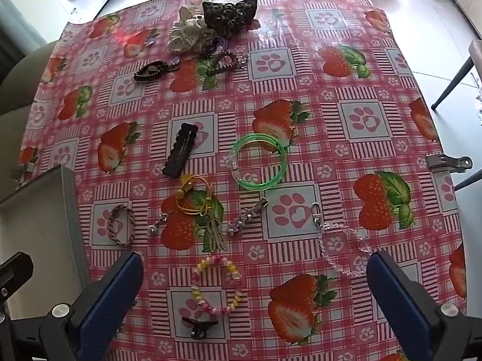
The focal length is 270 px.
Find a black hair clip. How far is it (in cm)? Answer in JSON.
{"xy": [183, 146], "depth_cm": 36.5}
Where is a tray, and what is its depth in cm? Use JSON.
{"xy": [37, 221], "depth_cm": 34.1}
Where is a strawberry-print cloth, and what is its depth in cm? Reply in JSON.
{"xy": [324, 53], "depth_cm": 41.3}
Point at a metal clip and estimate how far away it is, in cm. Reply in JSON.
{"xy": [436, 161], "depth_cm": 33.0}
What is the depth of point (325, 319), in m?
0.279
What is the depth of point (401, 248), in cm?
29.9
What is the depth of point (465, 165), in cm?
34.0
